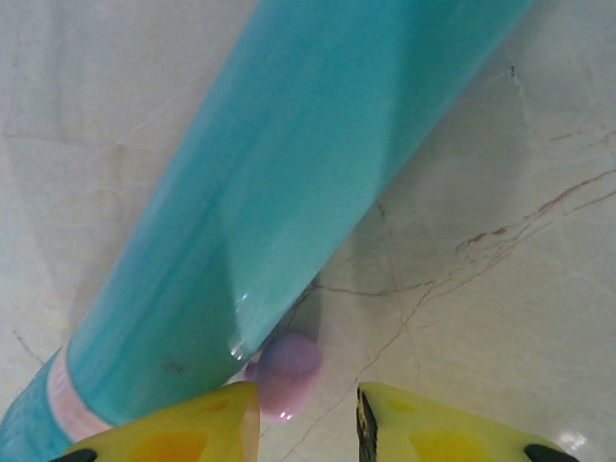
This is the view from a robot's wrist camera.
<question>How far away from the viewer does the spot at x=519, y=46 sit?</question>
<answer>I'd say 7.4 centimeters.</answer>
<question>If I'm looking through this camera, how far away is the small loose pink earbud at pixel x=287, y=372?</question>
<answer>It's about 9.9 centimeters away.</answer>
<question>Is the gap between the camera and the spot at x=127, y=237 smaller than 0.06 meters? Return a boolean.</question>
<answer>false</answer>
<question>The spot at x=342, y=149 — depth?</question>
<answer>I'd say 6.8 centimeters.</answer>
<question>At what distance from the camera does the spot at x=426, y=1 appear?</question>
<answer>About 6.1 centimeters.</answer>
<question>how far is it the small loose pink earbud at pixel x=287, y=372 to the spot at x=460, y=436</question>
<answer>They're about 4.2 centimeters apart.</answer>
